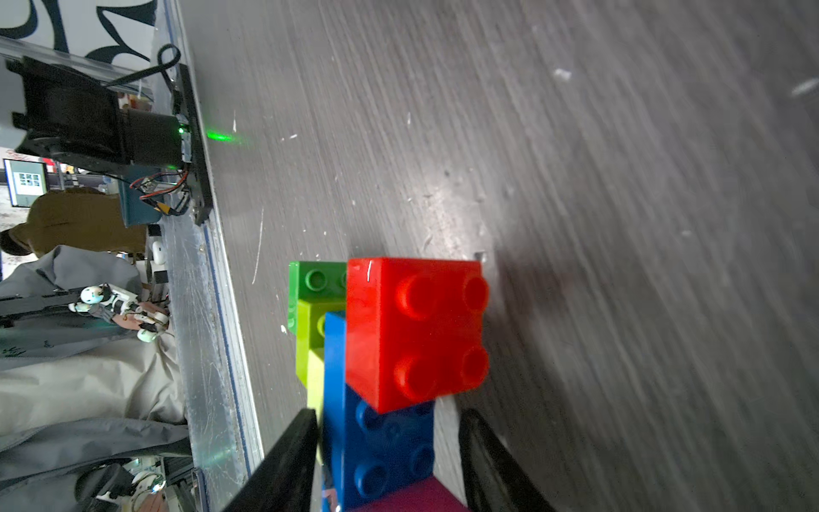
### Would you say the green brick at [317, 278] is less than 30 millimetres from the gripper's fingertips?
No.

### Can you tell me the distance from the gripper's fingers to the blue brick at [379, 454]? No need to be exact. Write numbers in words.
Nineteen millimetres.

